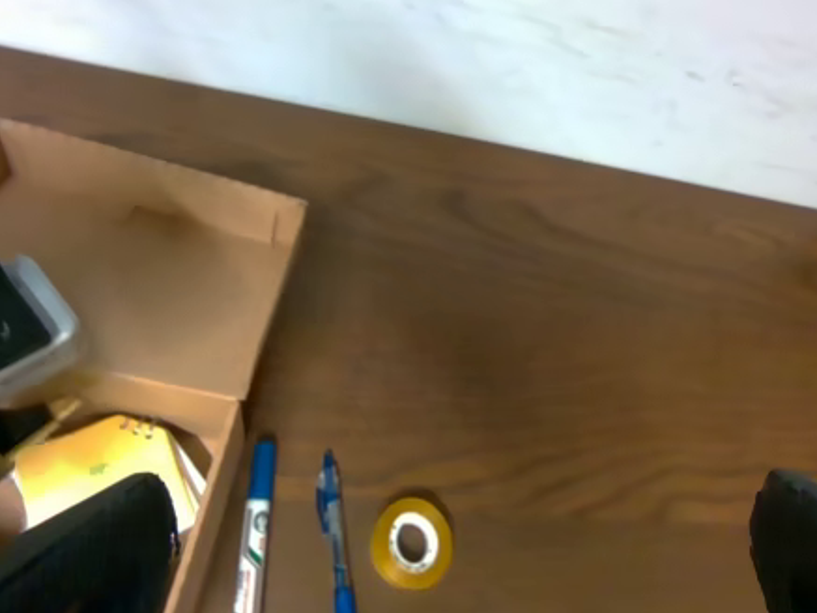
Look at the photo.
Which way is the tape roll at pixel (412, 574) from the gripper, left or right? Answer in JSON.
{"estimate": "left"}
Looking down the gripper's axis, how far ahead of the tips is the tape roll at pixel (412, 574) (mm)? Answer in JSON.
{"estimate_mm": 215}
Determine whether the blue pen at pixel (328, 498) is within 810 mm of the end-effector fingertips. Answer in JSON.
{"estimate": true}
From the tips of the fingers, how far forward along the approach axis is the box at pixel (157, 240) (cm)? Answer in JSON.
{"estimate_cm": 30.3}
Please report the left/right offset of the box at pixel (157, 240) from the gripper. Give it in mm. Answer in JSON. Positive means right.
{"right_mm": -199}
